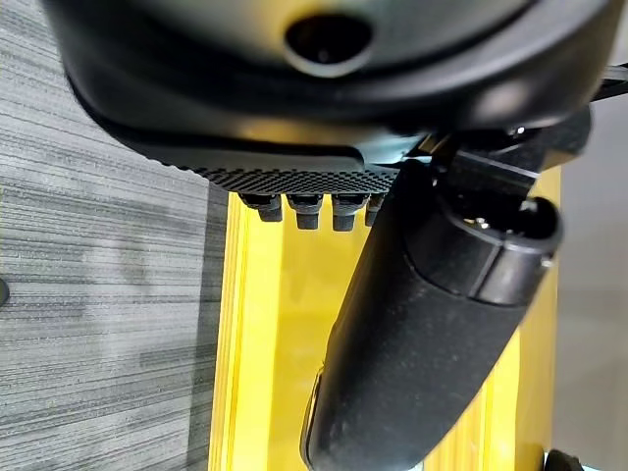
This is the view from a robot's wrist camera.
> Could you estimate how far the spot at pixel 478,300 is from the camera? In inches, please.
approx. 2.5 inches
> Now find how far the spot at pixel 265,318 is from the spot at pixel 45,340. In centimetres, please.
approx. 35.5 centimetres
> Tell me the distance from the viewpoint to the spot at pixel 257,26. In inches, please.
approx. 1.7 inches
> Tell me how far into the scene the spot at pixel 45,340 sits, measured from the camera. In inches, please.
approx. 19.1 inches
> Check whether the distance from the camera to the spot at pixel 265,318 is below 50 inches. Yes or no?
yes
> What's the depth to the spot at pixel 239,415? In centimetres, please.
approx. 51.0 centimetres
